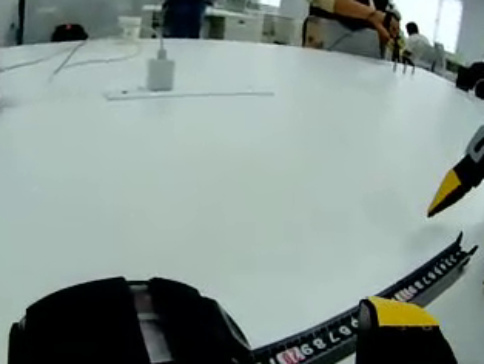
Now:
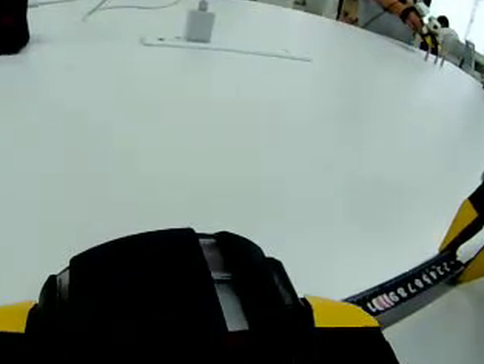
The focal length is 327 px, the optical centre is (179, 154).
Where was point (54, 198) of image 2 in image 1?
[26, 257]
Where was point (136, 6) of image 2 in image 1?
[100, 60]
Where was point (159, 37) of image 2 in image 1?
[123, 90]
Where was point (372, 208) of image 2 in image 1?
[340, 233]
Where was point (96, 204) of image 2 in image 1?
[65, 260]
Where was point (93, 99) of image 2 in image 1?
[60, 159]
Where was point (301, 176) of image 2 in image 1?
[265, 211]
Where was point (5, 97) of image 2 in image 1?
out of view
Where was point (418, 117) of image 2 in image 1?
[388, 132]
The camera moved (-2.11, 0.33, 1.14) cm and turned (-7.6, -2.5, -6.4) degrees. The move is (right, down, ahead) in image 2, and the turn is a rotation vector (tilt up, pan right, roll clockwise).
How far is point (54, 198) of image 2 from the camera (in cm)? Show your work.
Same point in image 1: (26, 257)
Lens distortion: too large to triangulate
Estimated depth ~ 20.1 cm
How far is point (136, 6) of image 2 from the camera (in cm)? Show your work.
Same point in image 1: (100, 60)
Lens distortion: too large to triangulate
Estimated depth ~ 70.9 cm
